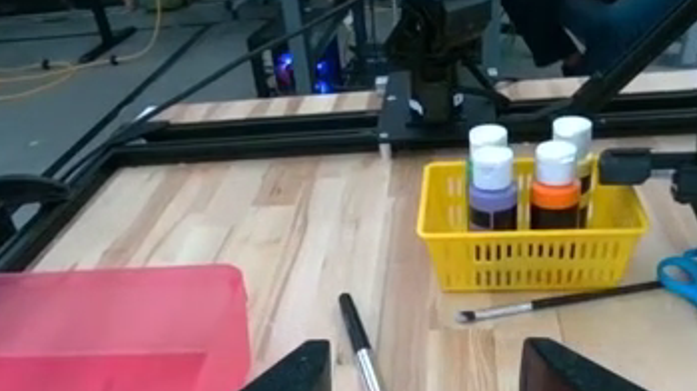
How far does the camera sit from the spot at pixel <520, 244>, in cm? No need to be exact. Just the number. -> 43
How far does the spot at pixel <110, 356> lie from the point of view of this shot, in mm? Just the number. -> 458
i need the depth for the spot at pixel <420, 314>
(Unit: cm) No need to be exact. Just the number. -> 46
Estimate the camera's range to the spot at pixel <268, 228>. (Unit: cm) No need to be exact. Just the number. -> 59
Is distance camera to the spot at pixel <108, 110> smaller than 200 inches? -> Yes
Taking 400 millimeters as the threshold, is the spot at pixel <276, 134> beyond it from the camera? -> Yes
